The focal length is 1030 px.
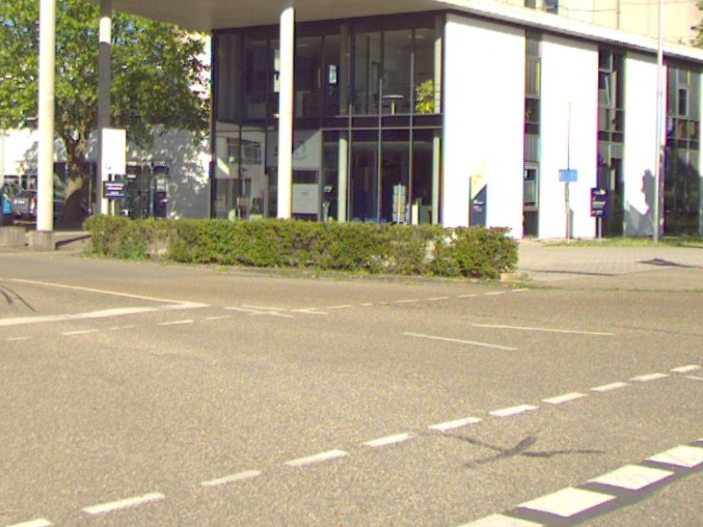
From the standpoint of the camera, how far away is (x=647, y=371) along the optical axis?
922 cm

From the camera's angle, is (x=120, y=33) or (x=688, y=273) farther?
(x=120, y=33)

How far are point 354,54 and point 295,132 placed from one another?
3.58 metres

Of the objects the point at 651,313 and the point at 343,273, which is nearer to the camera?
the point at 651,313

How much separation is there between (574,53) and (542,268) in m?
23.9

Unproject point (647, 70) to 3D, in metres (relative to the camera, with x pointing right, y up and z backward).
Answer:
(12.38, 8.05, -46.62)

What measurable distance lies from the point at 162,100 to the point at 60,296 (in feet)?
98.7

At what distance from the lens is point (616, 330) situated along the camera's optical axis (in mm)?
11765

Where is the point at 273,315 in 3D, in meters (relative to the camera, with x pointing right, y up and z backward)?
(-0.96, -0.60, -12.54)

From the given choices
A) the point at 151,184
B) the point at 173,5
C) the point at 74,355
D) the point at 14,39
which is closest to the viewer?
the point at 74,355

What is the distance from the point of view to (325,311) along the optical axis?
1310 cm

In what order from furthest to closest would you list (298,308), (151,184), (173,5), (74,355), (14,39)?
(151,184)
(14,39)
(173,5)
(298,308)
(74,355)

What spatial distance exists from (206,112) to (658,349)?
35186 mm

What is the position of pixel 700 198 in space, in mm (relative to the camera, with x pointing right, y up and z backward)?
(15714, 2995, -51090)

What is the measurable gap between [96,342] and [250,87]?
33.4 metres

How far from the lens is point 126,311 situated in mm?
12712

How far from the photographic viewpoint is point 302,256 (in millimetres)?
20111

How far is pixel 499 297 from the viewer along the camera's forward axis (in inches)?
611

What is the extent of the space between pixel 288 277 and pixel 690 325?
7.55m

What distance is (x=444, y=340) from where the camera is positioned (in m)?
10.8

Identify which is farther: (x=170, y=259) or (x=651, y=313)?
(x=170, y=259)

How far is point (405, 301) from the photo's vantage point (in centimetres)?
1460

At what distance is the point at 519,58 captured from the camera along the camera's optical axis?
39.3m
